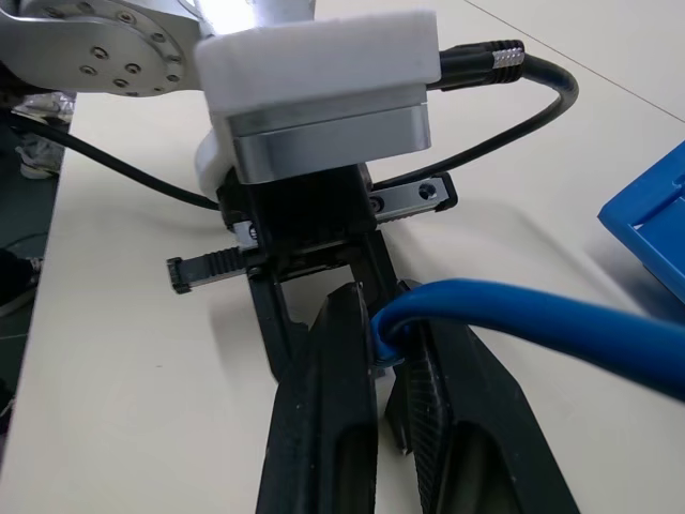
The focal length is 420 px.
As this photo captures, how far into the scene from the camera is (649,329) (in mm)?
41

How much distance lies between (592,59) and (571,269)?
0.22 metres

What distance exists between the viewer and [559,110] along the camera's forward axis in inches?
6.26

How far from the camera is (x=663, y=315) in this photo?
17.7cm

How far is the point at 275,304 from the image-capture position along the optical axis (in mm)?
137

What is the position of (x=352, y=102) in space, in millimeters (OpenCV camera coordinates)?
(3, -31, 85)

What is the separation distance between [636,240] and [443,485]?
0.458ft

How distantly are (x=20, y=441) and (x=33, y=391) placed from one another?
0.79 inches

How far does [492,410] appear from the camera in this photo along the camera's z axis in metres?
0.06

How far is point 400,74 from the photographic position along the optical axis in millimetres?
84

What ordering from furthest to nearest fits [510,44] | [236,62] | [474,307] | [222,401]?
[222,401] → [510,44] → [236,62] → [474,307]

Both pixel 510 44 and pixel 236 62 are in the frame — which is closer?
pixel 236 62

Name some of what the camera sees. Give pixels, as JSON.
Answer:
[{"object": "blue cable", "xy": [534, 321]}]

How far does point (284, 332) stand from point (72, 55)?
134mm

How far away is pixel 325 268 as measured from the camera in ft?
0.50

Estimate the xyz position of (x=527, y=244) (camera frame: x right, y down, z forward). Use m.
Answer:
(0.092, -0.006, 0.205)

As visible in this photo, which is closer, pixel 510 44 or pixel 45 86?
pixel 510 44

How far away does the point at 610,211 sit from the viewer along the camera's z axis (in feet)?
0.54
